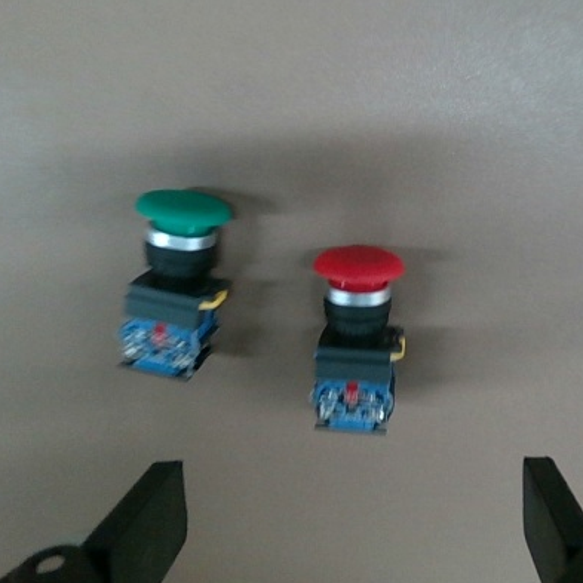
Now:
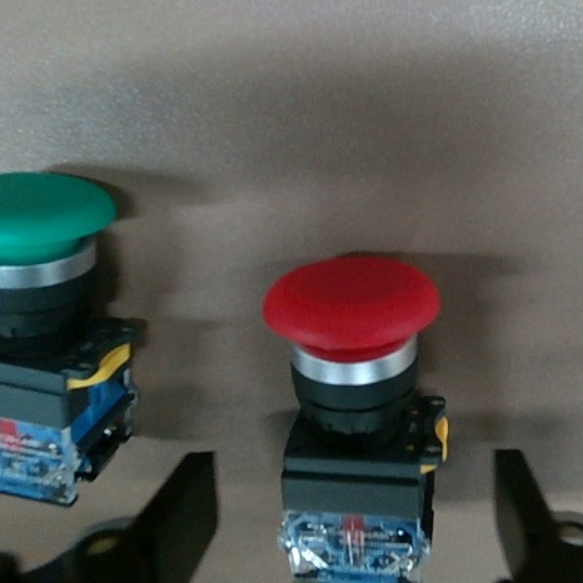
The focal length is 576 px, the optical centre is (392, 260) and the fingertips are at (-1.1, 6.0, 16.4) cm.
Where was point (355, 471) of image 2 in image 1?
[355, 357]
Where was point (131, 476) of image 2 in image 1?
[209, 379]
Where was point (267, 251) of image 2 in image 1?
[308, 242]
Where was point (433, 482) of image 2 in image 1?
[395, 372]
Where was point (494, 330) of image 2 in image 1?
[433, 292]
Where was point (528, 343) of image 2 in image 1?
[451, 299]
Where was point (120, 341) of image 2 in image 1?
[223, 288]
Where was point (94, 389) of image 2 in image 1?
[208, 312]
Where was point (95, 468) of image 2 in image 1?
[199, 363]
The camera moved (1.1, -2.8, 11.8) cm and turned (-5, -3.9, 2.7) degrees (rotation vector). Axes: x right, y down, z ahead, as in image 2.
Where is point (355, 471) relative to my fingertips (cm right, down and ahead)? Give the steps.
Same point in image 1: (355, 357)
Lens distortion: small
Without the rotation = (355, 357) rotated by (5, 3.9, -2.7) degrees = (398, 306)
Parallax in y = 306 - 471 = -165 px
Pixels from centre = 306 - 260 = 46 px
Depth = (focal length * move down - pixels from centre * move ahead) / parallax = (576 * (-2.8) - 46 * 11.8) / (-165) = (-1612.8 - 542.8) / (-165) = -2155.6 / (-165) = 13.1 cm
Right of the camera = (x - centre x) * depth / focal length = (355 - 392) * 13.1 / 576 = -0.8 cm
Down from the camera = (y - centre y) * depth / focal length = (471 - 260) * 13.1 / 576 = 4.8 cm
From the fingertips = (right, down, depth) - fingertips = (-0.8, 4.8, 13.1) - (-1.1, 6.0, 16.4) = (0.3, -1.2, -3.3) cm
Between the fingers? maybe
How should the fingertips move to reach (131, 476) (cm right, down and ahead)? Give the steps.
Same point in image 1: (209, 379)
Lens distortion: small
Without the rotation = (209, 379) rotated by (5, 3.9, -2.7) degrees = (258, 333)
Parallax in y = 333 - 476 = -143 px
Pixels from centre = 333 - 260 = 73 px
Depth = (focal length * move down - pixels from centre * move ahead) / parallax = (576 * (-2.8) - 73 * 11.8) / (-143) = (-1612.8 - 861.4) / (-143) = -2474.2 / (-143) = 17.3 cm
Right of the camera = (x - centre x) * depth / focal length = (131 - 392) * 17.3 / 576 = -7.8 cm
Down from the camera = (y - centre y) * depth / focal length = (476 - 260) * 17.3 / 576 = 6.5 cm
From the fingertips = (right, down, depth) - fingertips = (-7.8, 6.5, 17.3) - (-1.1, 6.0, 16.4) = (-6.7, 0.5, 0.9) cm
Between the fingers? no
